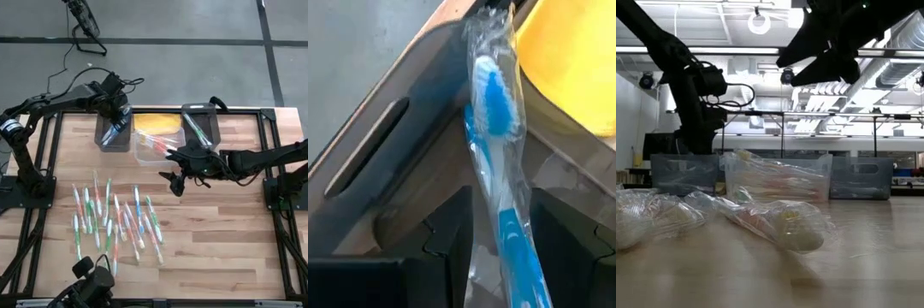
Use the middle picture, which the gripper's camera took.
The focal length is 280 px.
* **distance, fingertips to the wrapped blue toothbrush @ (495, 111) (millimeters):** 38
